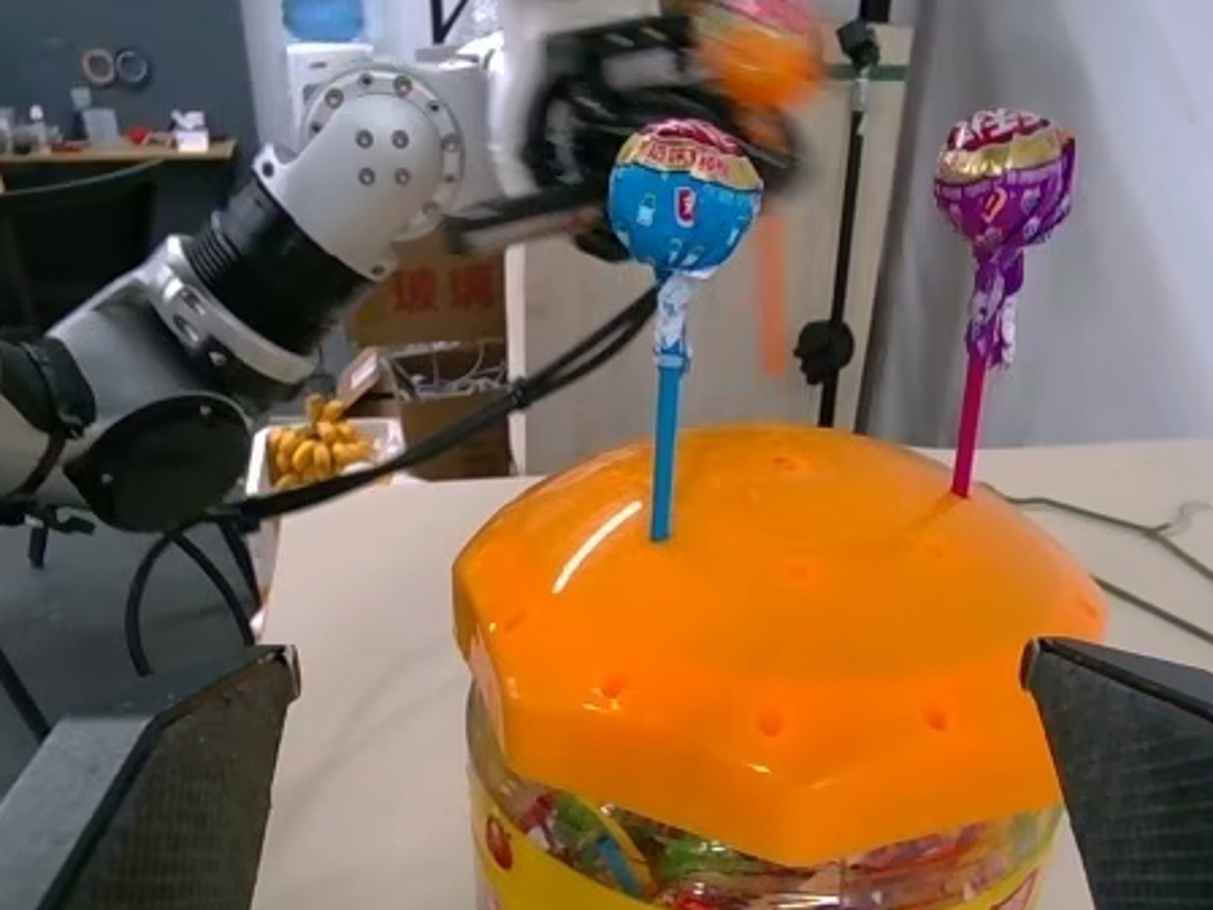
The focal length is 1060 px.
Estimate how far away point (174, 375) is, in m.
0.362
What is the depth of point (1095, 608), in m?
0.217
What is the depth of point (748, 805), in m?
0.187
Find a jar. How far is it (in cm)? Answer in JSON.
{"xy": [762, 778], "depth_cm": 18.5}
